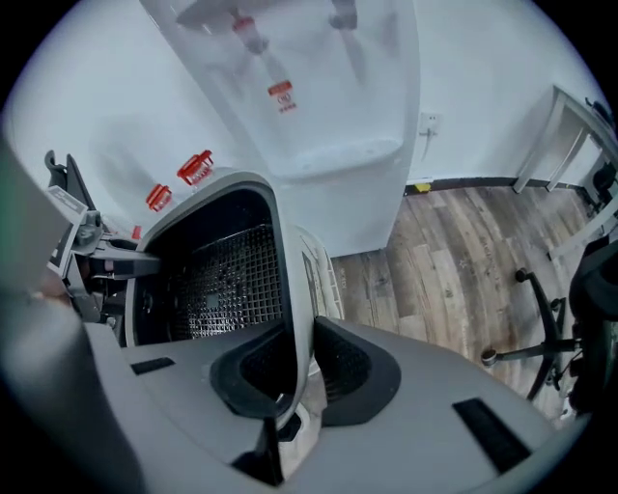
Operator: How far away does the spot at pixel [331, 220] sit from the point where this was shot?
Robot: Approx. 0.373 meters
Operator: How far away does the spot at pixel [430, 277] sit from the point where this was shot?
Robot: Approx. 0.456 meters
Operator: How far away does the spot at pixel [210, 128] sit from the point where this was shot?
Robot: Approx. 0.356 meters
